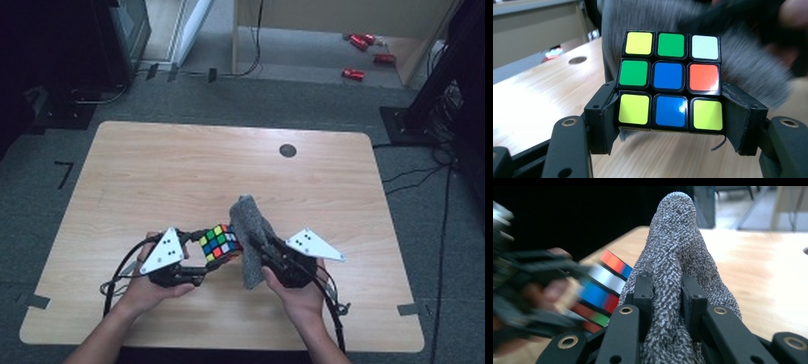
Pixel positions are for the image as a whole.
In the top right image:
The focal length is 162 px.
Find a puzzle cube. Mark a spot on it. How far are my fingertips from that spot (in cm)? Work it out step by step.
Where the fingertips would meet: at (664, 91), depth: about 11.2 cm
Puzzle cube: at (671, 80), depth: about 8.9 cm
Forward = object depth - fingertip depth = 8.9 - 11.2 = -2.3 cm
Right of the fingertips: about 0.1 cm
Down from the fingertips: about -0.7 cm
Straight-line distance = sqrt(forward^2 + right^2 + down^2) = sqrt((-2.3)^2 + 0.1^2 + (-0.7)^2) = 2.4 cm
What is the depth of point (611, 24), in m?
0.14
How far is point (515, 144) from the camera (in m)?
0.22
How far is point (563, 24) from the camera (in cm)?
159.1
